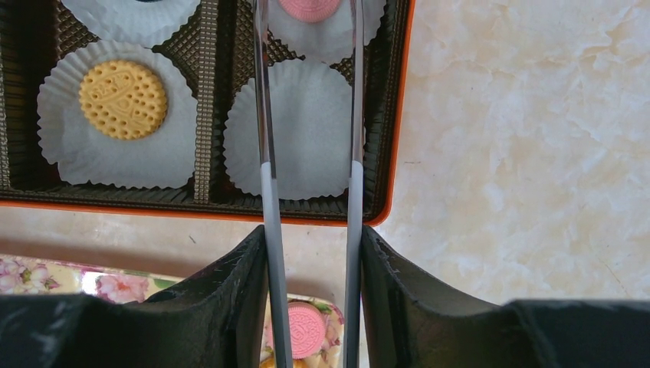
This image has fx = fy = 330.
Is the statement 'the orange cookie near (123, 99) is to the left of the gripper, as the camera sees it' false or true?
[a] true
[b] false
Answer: [a] true
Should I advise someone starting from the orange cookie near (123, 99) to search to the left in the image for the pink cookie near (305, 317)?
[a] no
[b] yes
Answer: [a] no
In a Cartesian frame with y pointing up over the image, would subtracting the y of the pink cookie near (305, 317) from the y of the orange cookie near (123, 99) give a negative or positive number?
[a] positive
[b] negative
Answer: [a] positive
